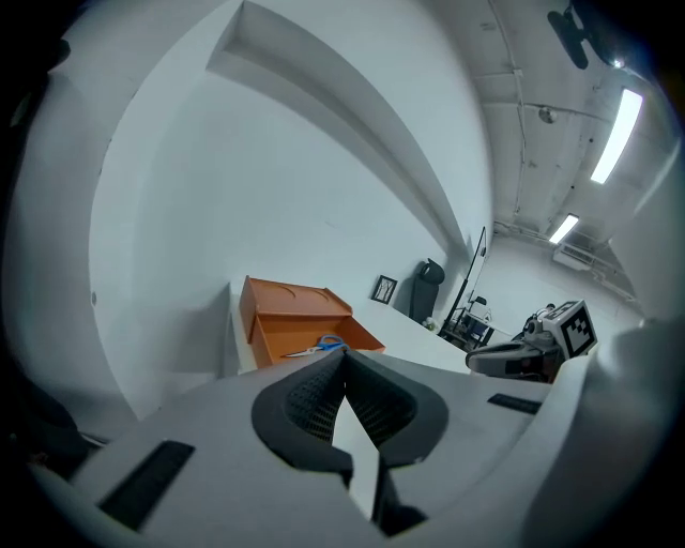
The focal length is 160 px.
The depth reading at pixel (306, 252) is 63 cm.
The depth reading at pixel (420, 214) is 105 cm.
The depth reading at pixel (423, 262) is 134 cm.
